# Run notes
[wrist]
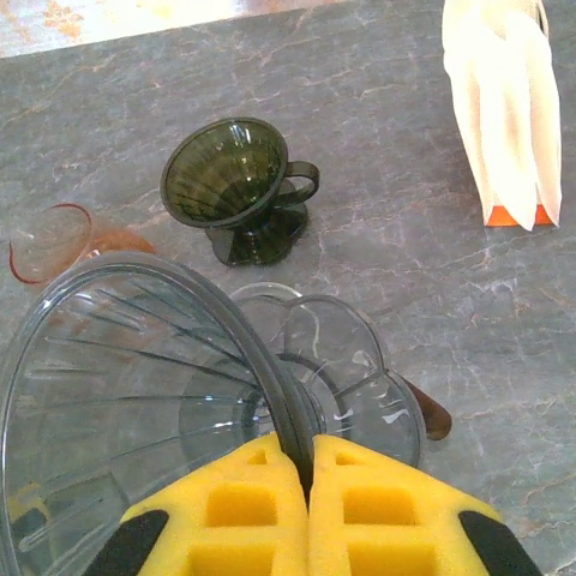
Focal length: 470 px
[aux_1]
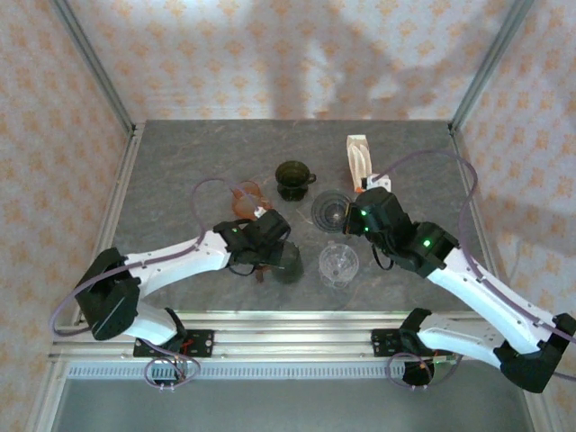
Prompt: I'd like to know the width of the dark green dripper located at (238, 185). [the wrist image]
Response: roughly 12.2 cm

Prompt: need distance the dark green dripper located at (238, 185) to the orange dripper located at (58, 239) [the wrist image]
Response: roughly 15.2 cm

